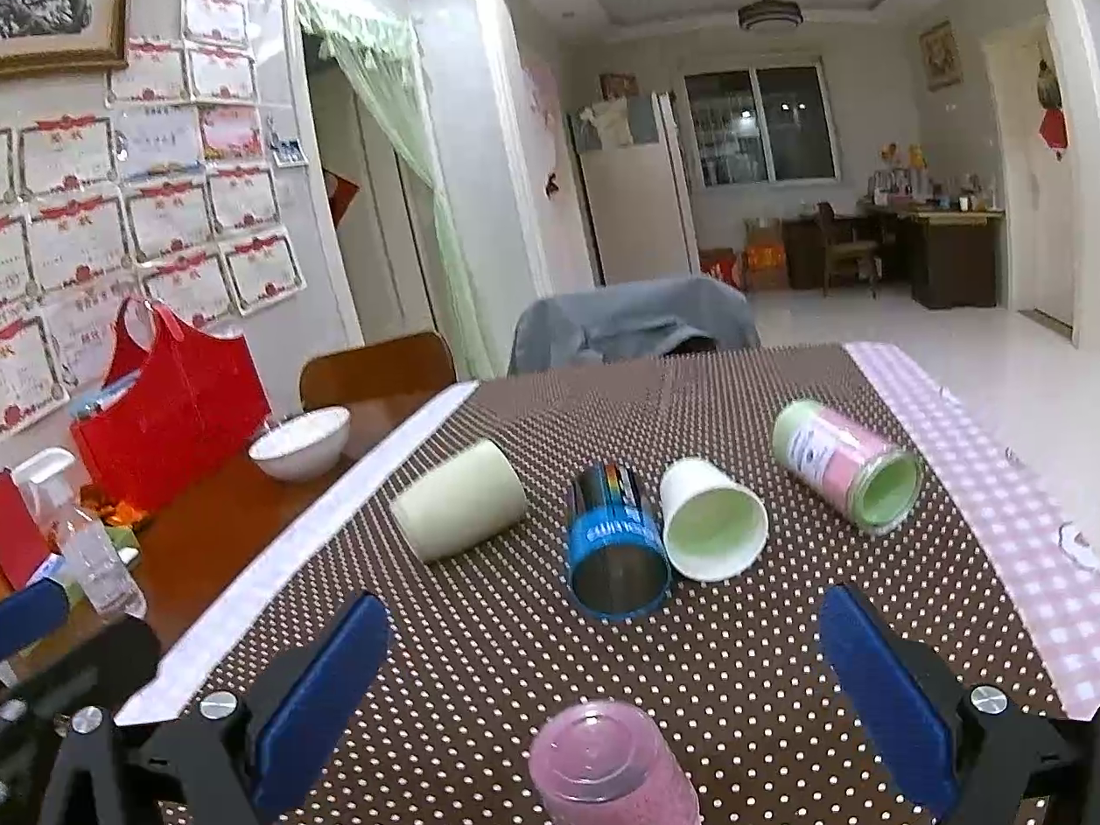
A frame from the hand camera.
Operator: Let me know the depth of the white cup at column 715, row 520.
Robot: Looks like 372 millimeters.
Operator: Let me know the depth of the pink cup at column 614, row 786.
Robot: Looks like 175 millimeters.
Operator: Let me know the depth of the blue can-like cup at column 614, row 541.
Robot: Looks like 336 millimeters.
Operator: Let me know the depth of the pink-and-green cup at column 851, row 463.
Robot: Looks like 372 millimeters.
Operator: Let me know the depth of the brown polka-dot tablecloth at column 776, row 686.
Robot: Looks like 277 millimeters.
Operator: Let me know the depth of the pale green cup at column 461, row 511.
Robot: Looks like 442 millimeters.
